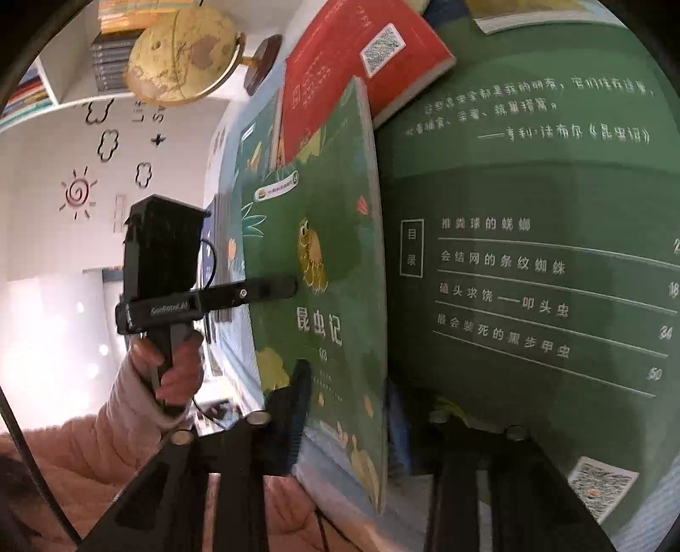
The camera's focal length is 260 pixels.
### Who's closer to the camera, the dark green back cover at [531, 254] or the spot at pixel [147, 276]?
It looks like the dark green back cover at [531, 254] is nearer.

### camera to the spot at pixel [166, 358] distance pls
About 24.2 cm.

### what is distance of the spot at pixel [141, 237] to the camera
19.7 cm or so.

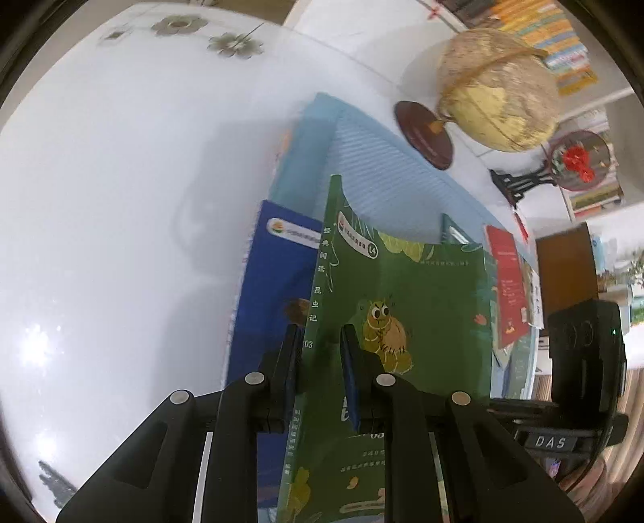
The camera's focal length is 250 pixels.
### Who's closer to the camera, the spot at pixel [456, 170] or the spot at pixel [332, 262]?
It looks like the spot at pixel [332, 262] is nearer.

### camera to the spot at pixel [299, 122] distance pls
About 21.1 cm.

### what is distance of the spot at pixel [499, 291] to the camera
33.1 cm or so.

